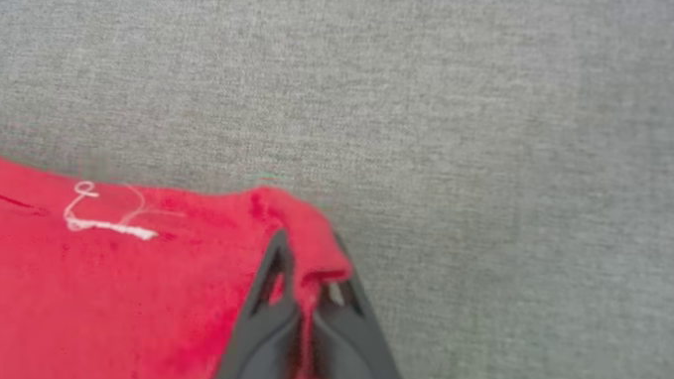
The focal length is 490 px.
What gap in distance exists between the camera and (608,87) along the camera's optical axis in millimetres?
153

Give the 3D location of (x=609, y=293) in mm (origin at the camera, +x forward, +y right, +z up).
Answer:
(139, 76, -29)

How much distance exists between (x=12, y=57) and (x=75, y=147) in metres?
0.052

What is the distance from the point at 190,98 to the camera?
0.167 meters

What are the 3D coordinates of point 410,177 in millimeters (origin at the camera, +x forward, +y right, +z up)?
(152, 22, 4)

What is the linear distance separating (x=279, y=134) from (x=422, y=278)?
64 mm

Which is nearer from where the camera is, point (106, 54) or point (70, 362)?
point (70, 362)

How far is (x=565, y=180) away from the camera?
5.79 inches

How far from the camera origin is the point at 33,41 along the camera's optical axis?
182mm

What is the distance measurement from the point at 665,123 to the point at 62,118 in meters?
0.198

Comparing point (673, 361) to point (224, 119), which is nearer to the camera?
point (673, 361)

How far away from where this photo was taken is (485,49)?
0.160 meters

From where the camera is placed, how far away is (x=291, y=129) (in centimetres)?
16.0

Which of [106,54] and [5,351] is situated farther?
[106,54]

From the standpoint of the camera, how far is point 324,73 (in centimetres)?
16.3

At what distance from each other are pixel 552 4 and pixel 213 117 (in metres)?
0.115

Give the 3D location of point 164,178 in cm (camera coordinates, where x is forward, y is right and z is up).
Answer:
(15.9, -5.8, 0.4)

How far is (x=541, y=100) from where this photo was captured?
6.05 inches

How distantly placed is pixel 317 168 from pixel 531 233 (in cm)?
6.6

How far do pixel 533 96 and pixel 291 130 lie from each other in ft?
0.248

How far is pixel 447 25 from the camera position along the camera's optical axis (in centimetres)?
16.3
